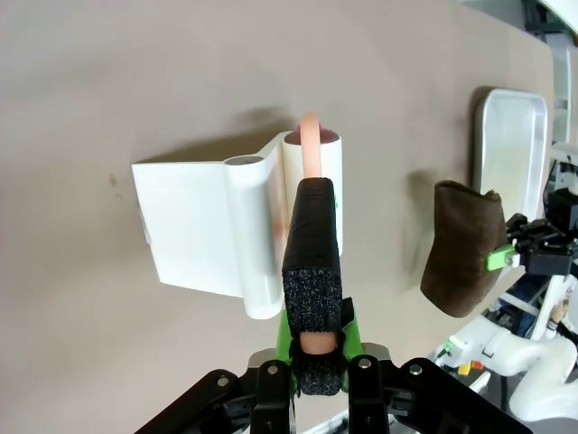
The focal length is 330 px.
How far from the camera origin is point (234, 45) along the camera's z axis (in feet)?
0.760

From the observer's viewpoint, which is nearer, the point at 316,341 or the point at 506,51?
the point at 316,341

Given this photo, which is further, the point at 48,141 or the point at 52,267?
the point at 52,267

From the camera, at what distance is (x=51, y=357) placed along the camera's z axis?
22.6 centimetres

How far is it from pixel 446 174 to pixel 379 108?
0.509 feet

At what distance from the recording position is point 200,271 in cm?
23.6

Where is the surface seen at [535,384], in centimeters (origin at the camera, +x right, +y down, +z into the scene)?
(58.0, 38.3, 54.3)

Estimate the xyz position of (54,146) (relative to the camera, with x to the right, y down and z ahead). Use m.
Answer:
(-0.168, -0.054, 0.189)

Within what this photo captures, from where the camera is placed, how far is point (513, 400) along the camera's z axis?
0.559 meters

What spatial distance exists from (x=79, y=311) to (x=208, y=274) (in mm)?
123

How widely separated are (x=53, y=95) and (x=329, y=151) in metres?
0.202

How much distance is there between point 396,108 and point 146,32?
0.849 ft

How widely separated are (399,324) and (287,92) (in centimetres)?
36.3

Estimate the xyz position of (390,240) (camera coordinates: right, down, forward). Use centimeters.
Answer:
(12.3, 2.2, 38.3)

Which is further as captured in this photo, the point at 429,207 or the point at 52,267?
the point at 429,207

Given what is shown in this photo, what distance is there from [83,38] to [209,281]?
0.675ft

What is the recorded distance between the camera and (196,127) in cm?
23.9

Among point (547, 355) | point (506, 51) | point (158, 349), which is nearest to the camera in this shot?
point (158, 349)

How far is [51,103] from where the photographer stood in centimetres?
17.8

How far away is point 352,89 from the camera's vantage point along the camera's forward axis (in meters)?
0.296

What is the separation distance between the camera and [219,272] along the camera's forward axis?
0.754 feet

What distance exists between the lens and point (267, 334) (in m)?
0.335

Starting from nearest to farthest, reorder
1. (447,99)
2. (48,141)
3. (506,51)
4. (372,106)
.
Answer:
(48,141) → (372,106) → (447,99) → (506,51)
